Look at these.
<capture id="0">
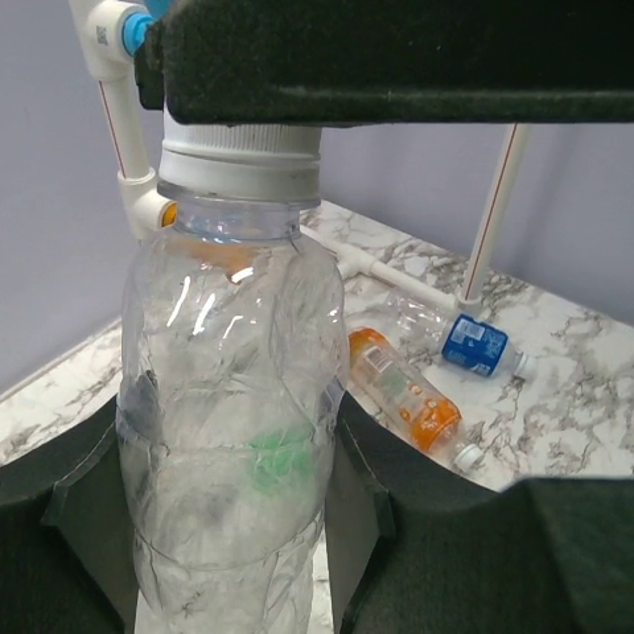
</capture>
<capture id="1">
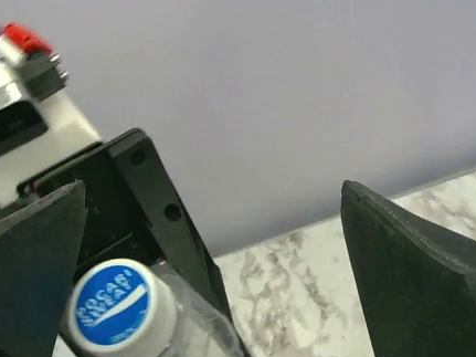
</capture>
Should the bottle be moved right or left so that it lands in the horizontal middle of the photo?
right
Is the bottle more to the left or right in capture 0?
right
